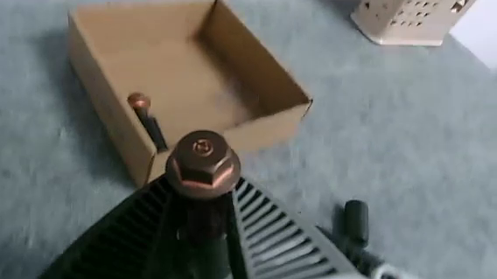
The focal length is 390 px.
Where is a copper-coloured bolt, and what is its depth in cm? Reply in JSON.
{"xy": [201, 159], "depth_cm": 10.8}
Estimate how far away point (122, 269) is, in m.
0.088
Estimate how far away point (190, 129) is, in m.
0.334
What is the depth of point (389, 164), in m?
0.377
